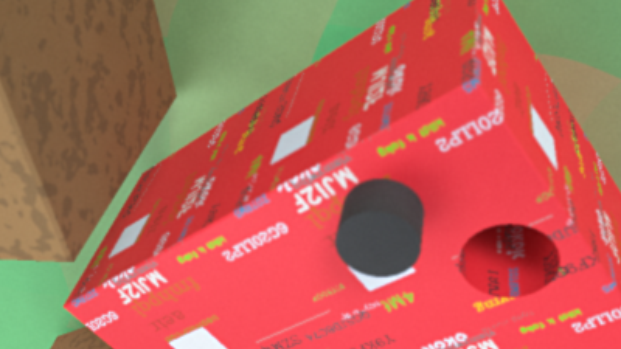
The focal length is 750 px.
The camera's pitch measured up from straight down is 37°.
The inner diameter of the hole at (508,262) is 0.8 inches.
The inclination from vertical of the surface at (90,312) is 90°.
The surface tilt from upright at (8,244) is 90°.
